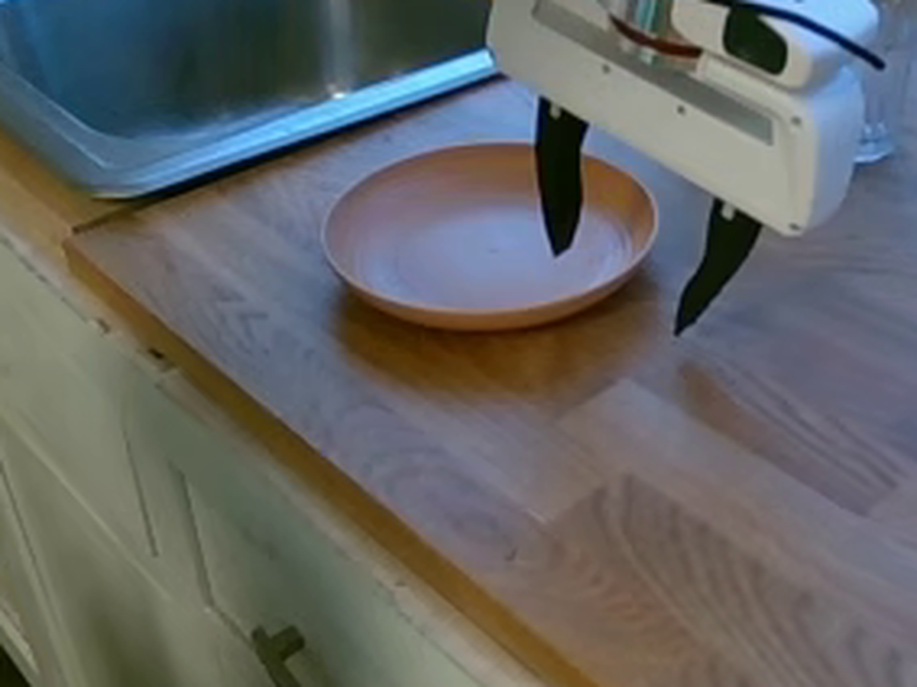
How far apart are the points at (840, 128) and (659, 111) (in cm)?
9.1
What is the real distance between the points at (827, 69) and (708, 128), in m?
0.074
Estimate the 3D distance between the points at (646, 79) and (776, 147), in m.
0.073
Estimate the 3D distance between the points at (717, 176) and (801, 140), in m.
0.057
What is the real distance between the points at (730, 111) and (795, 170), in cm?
4.1
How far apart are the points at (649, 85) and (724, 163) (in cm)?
5.1
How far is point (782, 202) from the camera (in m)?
0.573
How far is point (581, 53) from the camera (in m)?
0.613
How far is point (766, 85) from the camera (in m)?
0.542
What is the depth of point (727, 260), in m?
0.627
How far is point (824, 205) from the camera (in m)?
0.567
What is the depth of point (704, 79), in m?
0.576
